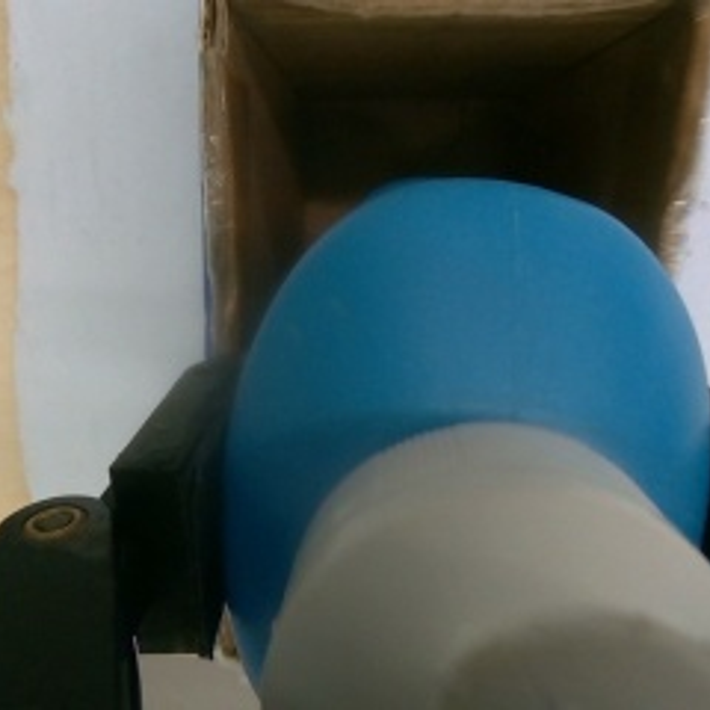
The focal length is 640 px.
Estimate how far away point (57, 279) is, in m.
0.306
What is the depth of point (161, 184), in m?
0.295
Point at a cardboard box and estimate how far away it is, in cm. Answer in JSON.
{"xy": [326, 107], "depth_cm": 28.3}
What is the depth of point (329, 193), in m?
0.292
